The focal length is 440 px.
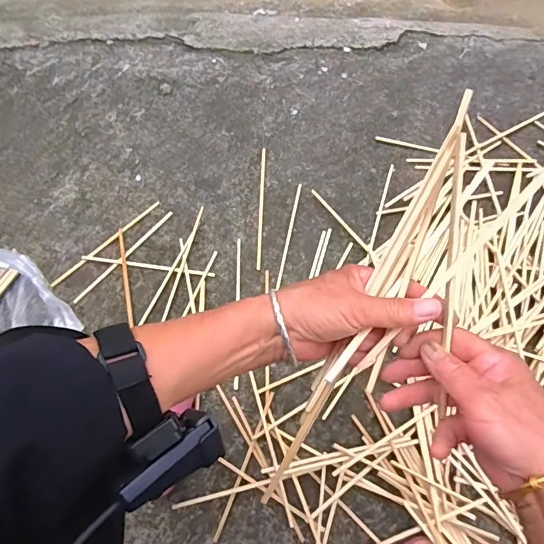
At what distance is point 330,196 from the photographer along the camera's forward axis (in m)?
0.789

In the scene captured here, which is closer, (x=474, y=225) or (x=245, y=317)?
(x=245, y=317)

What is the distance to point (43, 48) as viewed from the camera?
0.904 metres

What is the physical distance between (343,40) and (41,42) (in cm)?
62.6

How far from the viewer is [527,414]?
0.894ft

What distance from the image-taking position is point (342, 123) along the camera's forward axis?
2.725ft

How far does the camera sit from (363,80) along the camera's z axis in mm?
852

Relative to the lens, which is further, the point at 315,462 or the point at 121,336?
the point at 315,462

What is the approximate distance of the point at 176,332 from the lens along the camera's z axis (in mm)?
296

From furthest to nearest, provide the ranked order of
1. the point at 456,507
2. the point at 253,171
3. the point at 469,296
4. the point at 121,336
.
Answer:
the point at 253,171
the point at 469,296
the point at 456,507
the point at 121,336

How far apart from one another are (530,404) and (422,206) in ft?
0.478

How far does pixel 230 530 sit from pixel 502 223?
0.666 metres

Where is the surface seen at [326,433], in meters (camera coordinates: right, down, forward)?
(0.085, 0.253, 0.685)

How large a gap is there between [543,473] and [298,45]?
86.7 cm

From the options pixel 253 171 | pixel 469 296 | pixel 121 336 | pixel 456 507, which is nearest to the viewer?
pixel 121 336

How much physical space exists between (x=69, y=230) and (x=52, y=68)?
0.350 meters

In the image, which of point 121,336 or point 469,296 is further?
point 469,296

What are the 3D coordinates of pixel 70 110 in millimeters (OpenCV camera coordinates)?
(-387, -311, 841)

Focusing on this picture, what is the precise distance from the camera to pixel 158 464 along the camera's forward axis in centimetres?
27.4

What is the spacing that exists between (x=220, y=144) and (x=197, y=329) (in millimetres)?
591

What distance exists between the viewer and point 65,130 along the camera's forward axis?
825 millimetres

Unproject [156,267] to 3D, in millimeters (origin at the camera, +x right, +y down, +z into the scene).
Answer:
(-202, -7, 763)

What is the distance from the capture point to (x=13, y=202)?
791 mm
